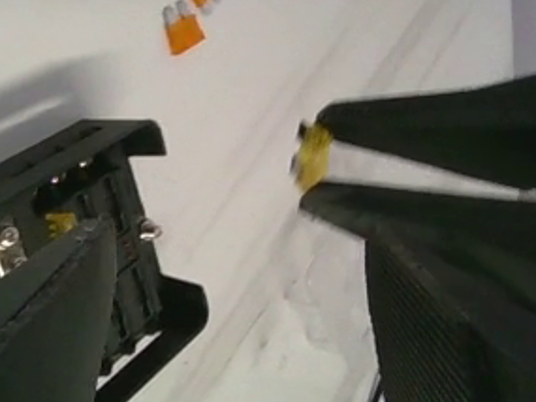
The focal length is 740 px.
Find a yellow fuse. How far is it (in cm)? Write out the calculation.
Location: (311, 162)
Endpoints: (307, 191), (315, 124)
Span in pixels = √((315 − 307)² + (191 − 124)²) = 67 px
Physical span ≈ 1.8 cm
Depth = focal length × physical span ÷ span in pixels = 740 × 1.8 ÷ 67 = 19.9 cm
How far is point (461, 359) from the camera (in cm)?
8.3
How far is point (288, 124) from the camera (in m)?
0.38
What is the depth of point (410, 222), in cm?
17.4
